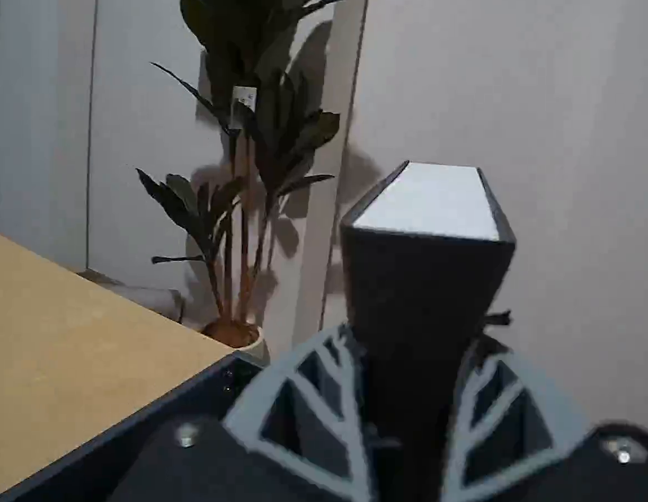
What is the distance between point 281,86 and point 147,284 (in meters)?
1.26

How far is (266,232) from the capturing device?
1801 mm

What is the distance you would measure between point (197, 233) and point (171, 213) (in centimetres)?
10.3

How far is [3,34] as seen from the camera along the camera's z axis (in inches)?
91.21

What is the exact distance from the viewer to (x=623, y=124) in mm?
1206

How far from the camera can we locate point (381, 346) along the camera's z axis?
115 mm

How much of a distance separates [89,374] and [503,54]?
133.7cm

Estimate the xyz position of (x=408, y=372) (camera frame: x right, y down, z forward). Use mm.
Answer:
(17, 26, 116)

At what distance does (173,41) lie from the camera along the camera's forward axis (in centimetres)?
207.6

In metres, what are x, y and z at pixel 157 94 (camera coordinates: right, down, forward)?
(-0.682, -0.621, 2.184)

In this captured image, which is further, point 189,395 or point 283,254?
point 283,254

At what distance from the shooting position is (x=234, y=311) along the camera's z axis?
6.551ft

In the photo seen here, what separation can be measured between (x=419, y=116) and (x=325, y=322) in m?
0.84

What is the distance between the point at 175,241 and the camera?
2.32m

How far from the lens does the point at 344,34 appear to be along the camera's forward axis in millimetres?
1611

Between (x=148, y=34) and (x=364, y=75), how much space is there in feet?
3.20

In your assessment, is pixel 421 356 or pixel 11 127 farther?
pixel 11 127

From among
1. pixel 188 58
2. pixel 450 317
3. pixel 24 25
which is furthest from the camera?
pixel 24 25

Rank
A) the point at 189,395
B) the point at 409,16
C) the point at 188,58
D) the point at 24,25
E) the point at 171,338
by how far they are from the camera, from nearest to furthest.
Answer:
the point at 189,395 < the point at 171,338 < the point at 409,16 < the point at 188,58 < the point at 24,25

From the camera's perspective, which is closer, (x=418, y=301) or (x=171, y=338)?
(x=418, y=301)

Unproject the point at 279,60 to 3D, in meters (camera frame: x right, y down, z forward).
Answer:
(-0.150, -0.581, 1.636)

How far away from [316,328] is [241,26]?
1094 mm

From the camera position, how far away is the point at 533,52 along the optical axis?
143.6 cm
